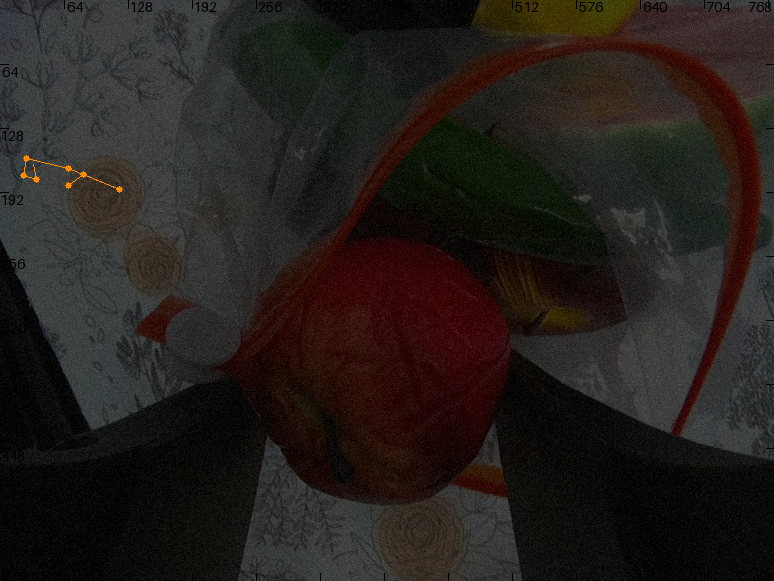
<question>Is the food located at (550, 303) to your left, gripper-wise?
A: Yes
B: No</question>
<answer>B: No</answer>
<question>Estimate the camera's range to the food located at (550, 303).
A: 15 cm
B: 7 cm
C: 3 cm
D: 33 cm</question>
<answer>A: 15 cm</answer>
